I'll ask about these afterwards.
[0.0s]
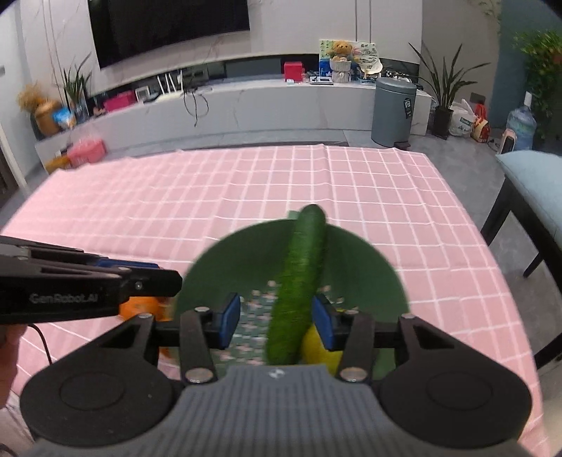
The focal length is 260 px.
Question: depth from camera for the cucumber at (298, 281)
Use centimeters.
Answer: About 22.6 cm.

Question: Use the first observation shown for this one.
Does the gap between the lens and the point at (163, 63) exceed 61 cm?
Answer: Yes

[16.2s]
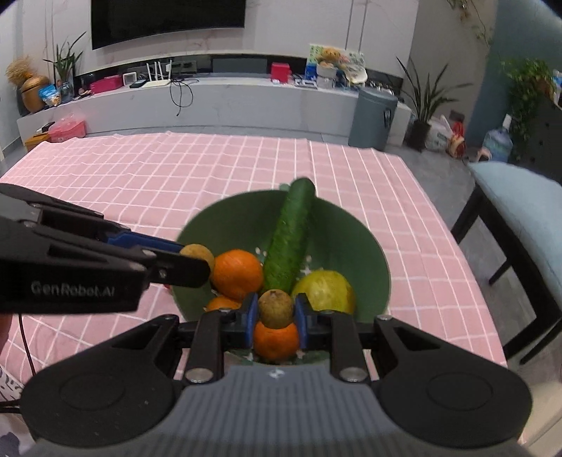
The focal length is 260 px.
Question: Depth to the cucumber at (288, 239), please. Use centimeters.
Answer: Estimated at 25.4 cm.

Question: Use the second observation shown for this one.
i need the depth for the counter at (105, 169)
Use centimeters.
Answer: It's roughly 46.5 cm from the lens.

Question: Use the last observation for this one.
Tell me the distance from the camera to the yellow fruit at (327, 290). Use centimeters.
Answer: That's 22.7 cm.

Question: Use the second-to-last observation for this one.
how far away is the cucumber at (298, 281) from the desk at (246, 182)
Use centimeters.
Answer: 29.1 cm

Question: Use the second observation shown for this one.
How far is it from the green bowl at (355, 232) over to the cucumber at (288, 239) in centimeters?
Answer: Straight line: 7.4 cm.

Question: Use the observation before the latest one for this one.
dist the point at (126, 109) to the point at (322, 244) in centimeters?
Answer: ~200.2 cm

